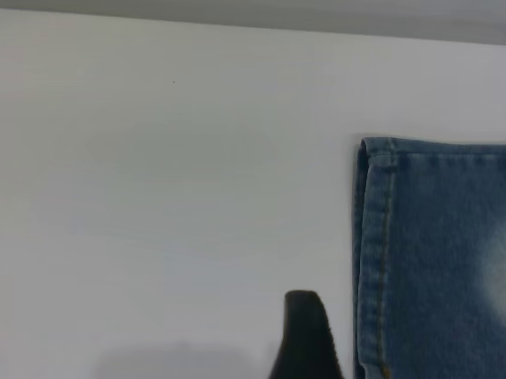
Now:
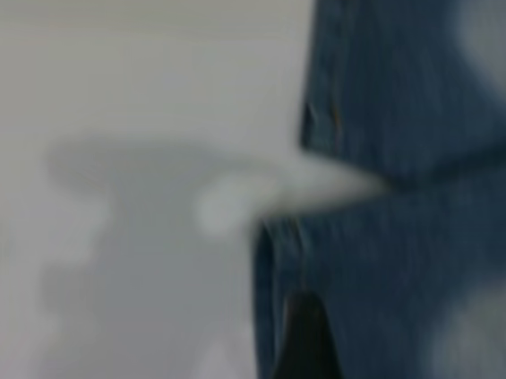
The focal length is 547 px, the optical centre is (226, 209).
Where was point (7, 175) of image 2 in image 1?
out of view
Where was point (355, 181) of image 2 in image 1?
out of view
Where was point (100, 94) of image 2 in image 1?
[176, 347]
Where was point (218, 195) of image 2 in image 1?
out of view
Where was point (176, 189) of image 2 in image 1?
out of view
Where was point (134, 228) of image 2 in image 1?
out of view
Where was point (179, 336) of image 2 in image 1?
out of view
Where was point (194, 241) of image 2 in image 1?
out of view
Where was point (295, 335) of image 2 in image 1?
on the gripper
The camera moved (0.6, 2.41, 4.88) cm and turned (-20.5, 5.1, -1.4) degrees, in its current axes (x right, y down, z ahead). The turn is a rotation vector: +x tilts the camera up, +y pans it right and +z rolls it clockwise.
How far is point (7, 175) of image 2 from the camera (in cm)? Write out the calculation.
Match in image 1: out of view, so can't triangulate
Estimated depth ≈ 30.7 cm
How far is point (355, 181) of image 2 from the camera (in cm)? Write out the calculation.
Match in image 1: out of view, so can't triangulate
Estimated depth ≈ 34.3 cm
